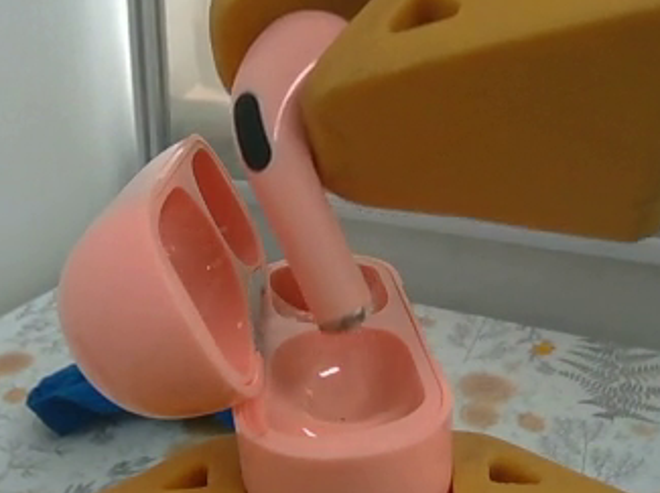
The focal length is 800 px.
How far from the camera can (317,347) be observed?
8.4 centimetres

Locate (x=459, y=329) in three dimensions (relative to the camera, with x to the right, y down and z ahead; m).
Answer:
(0.120, 0.076, 0.747)

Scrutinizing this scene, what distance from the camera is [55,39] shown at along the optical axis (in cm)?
81.4

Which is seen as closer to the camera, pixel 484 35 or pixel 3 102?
pixel 484 35

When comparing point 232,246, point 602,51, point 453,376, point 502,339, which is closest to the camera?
point 602,51

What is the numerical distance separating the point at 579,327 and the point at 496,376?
0.744 ft

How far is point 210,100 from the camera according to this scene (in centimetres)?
94.0

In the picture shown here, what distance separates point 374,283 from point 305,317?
1.1 cm

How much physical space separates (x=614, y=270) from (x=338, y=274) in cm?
79.5

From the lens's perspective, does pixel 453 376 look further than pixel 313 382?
Yes

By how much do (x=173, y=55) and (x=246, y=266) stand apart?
86.4cm

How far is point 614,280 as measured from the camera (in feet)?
2.699

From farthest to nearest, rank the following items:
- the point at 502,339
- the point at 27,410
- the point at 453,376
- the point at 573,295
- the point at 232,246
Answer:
the point at 573,295 > the point at 502,339 > the point at 453,376 > the point at 27,410 > the point at 232,246

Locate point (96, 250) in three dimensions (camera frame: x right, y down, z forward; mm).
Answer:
(-22, 0, 77)

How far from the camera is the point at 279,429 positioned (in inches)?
2.99

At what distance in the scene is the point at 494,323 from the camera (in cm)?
75.6

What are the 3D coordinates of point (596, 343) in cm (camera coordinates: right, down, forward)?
(23.7, 8.6, 71.8)

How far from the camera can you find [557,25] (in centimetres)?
6.4

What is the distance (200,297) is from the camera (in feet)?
0.276

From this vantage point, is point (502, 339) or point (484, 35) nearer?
point (484, 35)

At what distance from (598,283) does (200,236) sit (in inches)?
31.35

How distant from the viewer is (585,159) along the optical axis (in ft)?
0.246
